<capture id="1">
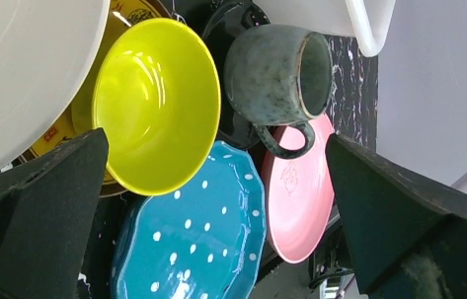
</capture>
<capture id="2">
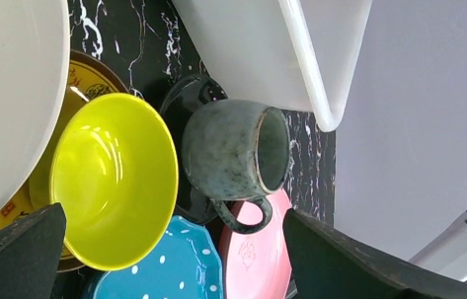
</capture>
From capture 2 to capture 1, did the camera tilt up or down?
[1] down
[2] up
1
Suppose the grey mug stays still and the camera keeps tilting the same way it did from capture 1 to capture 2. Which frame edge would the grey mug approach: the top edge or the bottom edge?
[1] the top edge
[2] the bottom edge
2
